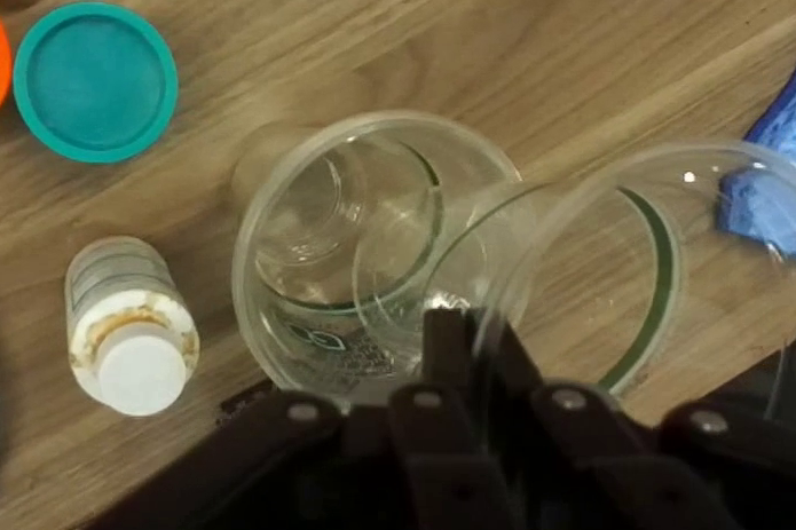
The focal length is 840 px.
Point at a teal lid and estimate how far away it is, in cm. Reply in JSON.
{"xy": [93, 63], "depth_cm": 26.8}
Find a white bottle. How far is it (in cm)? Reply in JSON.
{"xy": [128, 321], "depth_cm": 26.7}
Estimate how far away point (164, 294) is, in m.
0.272
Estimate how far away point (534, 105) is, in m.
0.373
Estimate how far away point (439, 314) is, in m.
0.164
